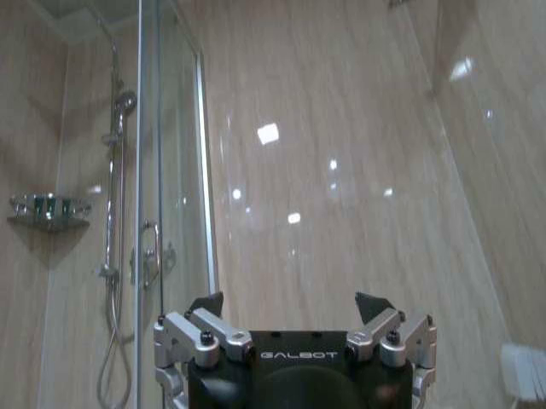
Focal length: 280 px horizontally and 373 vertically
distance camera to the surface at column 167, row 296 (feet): 2.7
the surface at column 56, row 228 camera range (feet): 4.4
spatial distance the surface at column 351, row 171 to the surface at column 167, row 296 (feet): 2.6
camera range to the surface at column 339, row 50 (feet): 4.4
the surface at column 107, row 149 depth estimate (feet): 4.7
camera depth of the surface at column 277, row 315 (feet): 3.6
